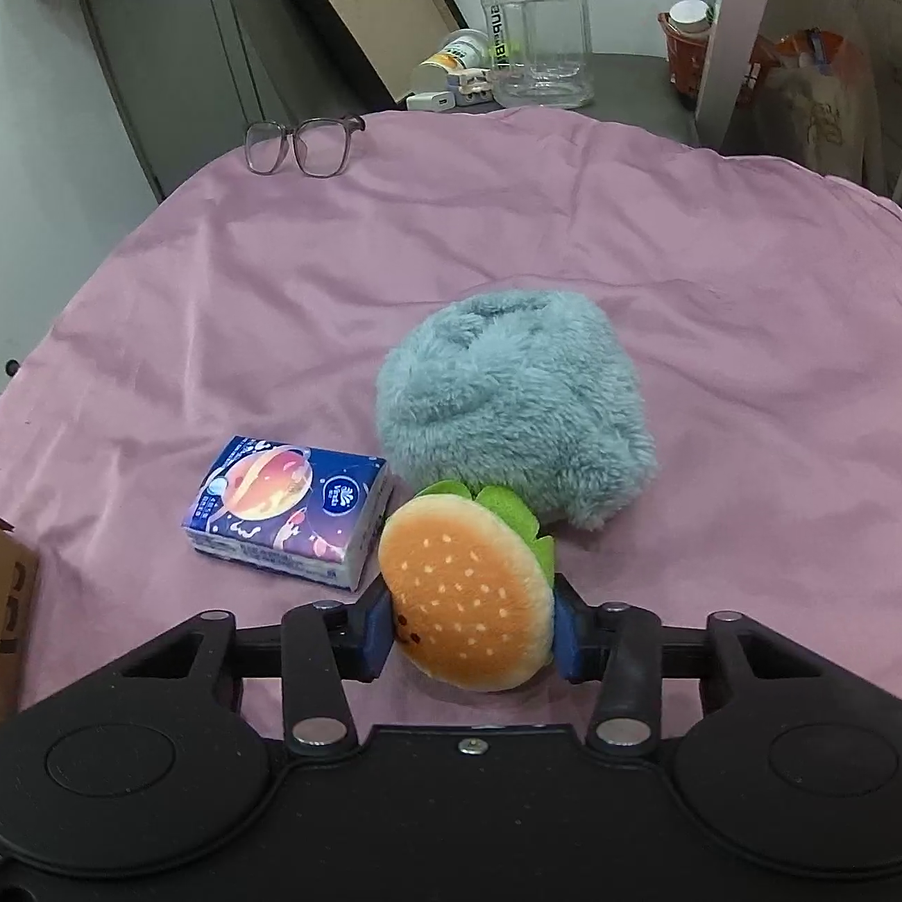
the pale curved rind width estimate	no pale curved rind visible
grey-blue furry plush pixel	(514, 424)
